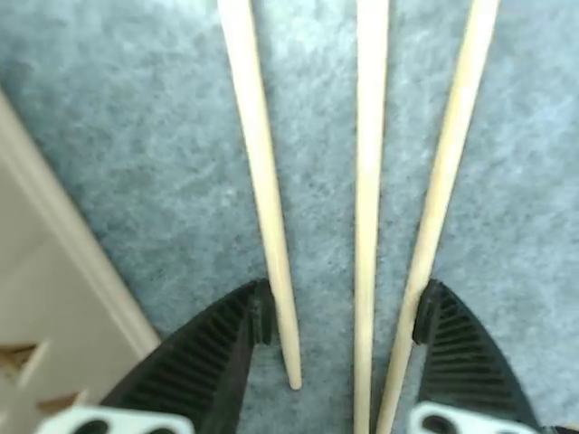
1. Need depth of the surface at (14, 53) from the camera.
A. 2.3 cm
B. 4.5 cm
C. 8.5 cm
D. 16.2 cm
C. 8.5 cm
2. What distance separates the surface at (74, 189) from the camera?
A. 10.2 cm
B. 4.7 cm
A. 10.2 cm
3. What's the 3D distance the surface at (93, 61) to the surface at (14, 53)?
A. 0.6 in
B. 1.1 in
A. 0.6 in
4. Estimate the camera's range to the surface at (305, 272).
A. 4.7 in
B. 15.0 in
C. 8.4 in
A. 4.7 in
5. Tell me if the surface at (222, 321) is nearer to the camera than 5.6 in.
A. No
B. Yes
B. Yes
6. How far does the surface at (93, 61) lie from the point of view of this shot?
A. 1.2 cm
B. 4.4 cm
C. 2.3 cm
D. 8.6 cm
D. 8.6 cm
